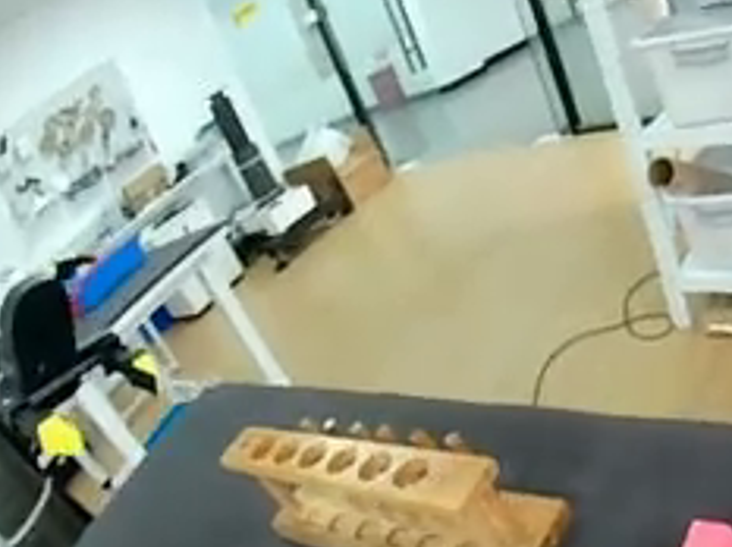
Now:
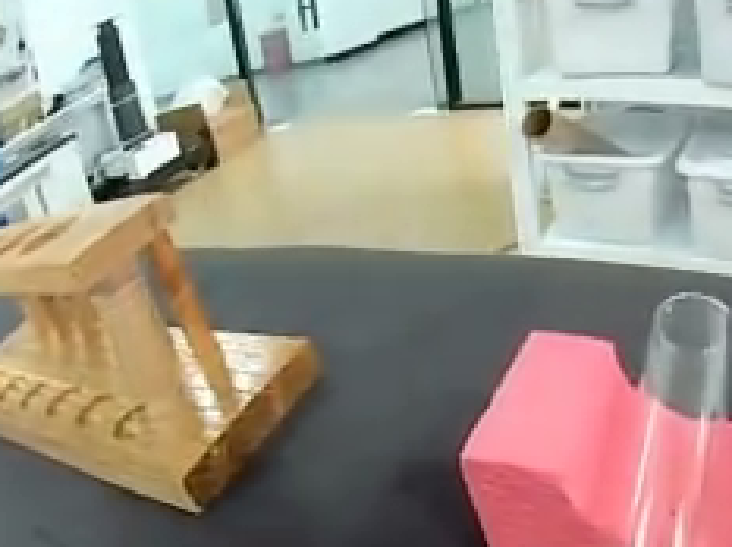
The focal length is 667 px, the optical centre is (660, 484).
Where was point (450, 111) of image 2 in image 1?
[572, 136]
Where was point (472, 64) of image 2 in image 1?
[584, 86]
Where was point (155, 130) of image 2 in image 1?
[286, 185]
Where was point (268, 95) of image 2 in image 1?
[389, 134]
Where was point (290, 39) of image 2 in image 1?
[399, 76]
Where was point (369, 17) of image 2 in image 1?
[472, 47]
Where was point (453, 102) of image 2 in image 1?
[574, 126]
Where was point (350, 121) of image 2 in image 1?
[476, 155]
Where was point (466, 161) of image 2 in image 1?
[597, 188]
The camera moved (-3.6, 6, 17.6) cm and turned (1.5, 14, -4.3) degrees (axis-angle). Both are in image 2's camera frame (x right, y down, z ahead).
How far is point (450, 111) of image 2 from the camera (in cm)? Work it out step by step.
Match in image 1: (572, 136)
Lens distortion: too large to triangulate
Depth by eye ≈ 300.1 cm
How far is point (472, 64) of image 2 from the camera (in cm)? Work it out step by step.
Match in image 1: (584, 86)
Lens distortion: too large to triangulate
Depth by eye ≈ 292.0 cm
